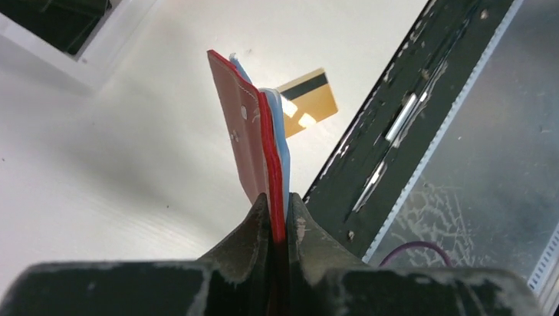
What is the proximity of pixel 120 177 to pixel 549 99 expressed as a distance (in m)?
0.638

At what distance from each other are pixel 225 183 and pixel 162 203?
6.4 centimetres

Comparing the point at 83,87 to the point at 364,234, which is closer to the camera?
the point at 83,87

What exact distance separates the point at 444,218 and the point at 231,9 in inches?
15.37

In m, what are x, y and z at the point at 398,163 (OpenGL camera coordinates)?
(0.152, -0.007, -0.422)

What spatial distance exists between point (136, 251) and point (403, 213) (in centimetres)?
32.4

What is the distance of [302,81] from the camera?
0.362m

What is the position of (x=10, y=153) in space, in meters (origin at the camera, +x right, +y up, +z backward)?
(-0.220, 0.003, -0.271)

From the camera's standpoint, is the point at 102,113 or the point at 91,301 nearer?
the point at 91,301

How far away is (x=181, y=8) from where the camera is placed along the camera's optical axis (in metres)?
0.307

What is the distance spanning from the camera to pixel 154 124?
1.017ft

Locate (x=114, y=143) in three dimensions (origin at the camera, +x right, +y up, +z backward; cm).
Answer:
(-14.8, 1.3, -29.9)

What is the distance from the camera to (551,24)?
1.672 ft

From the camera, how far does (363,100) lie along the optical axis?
0.395 metres

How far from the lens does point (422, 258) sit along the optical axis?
0.458m

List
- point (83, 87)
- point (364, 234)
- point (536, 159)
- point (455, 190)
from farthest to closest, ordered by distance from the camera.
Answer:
point (536, 159), point (455, 190), point (364, 234), point (83, 87)

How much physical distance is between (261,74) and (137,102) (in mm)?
123

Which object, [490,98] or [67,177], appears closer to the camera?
[67,177]

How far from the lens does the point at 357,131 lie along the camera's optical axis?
396 mm

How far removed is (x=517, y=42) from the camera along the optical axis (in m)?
0.485

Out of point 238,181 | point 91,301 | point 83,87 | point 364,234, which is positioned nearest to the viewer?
point 91,301

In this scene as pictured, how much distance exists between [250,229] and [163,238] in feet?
0.839

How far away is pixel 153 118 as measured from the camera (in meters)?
0.309
